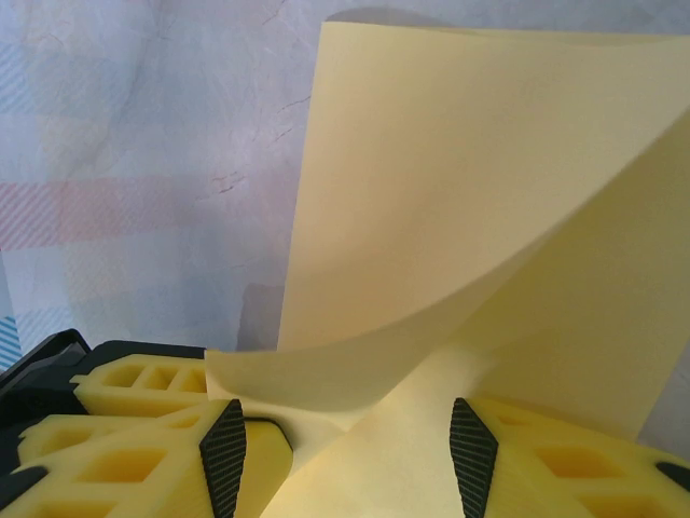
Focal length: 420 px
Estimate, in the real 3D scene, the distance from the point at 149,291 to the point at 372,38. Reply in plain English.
Roughly 0.168 m.
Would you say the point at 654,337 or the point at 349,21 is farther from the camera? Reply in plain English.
The point at 349,21 is the more distant one.
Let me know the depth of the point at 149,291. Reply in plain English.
About 0.212 m.
